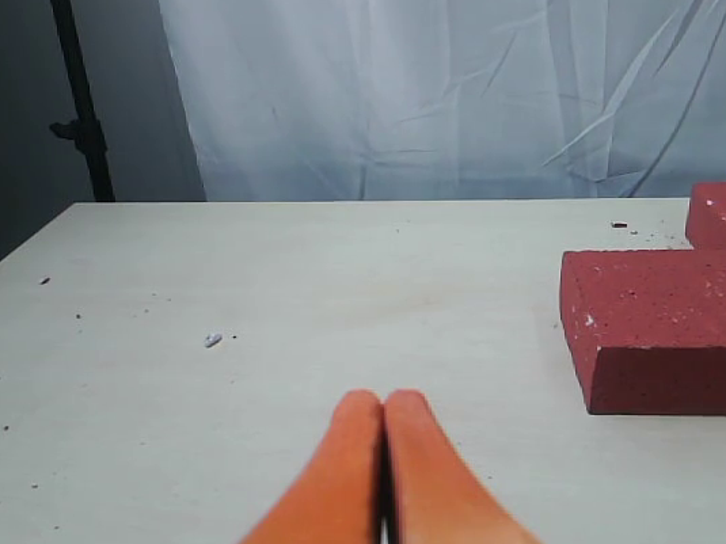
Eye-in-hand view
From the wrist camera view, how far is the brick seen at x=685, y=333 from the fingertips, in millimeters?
325 mm.
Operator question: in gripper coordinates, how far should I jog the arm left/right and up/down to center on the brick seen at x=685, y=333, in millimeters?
179 mm right and 102 mm down.
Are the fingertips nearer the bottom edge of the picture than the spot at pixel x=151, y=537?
No.
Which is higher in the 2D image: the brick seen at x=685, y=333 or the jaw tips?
The brick seen at x=685, y=333.
